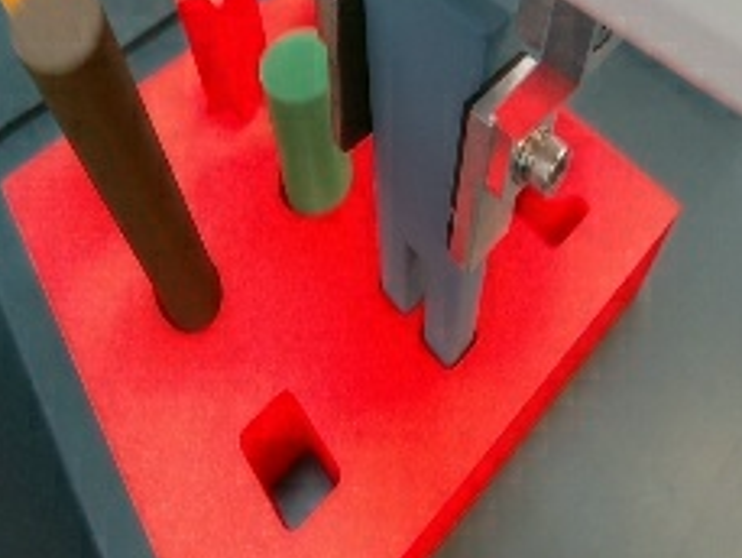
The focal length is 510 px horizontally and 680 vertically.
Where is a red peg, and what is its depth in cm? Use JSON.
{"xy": [218, 4], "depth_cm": 22.0}
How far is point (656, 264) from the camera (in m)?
0.271
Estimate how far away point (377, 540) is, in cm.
17.0
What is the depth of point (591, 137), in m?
0.243
